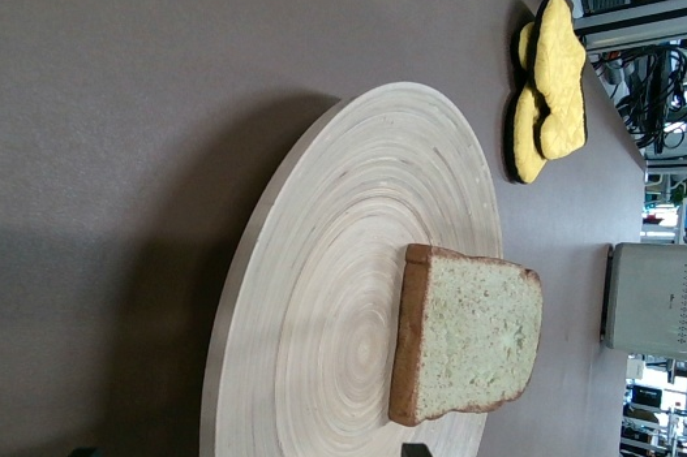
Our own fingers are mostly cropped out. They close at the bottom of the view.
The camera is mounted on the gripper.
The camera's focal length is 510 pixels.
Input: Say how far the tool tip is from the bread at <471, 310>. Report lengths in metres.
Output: 0.231 m
